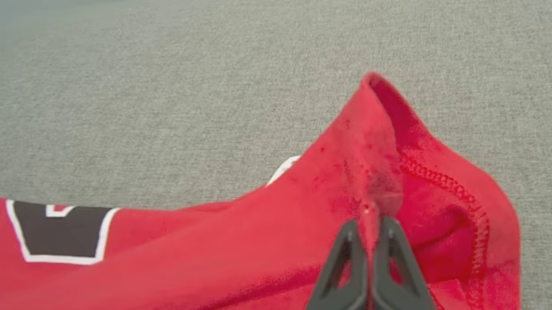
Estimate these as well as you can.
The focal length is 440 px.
1. Work out how far the point at <64, 104> is from the point at <494, 254>. Use mm.
265 mm.
2. Can you tell how far the point at <269, 137> is from the camera (mm)?
219 mm.
3. Estimate how far from the lens the point at <404, 85> is. Use mm.
220 mm.
4. How far back from the lens is the point at <472, 1> (mm)?
270 mm.
5. Please report the distance between the lens and the point at <449, 219>. Use mm.
123 mm.
6. Is the separation between the point at <494, 254> and the camera under 76 mm? (yes/no)
No.
7. Of the point at <64, 104> and the point at <231, 180>, which one is farther from the camera?
The point at <64, 104>.
8. How far apart are the point at <472, 1> and the point at <449, 219> in real space, point to point (mm)?
202 mm.
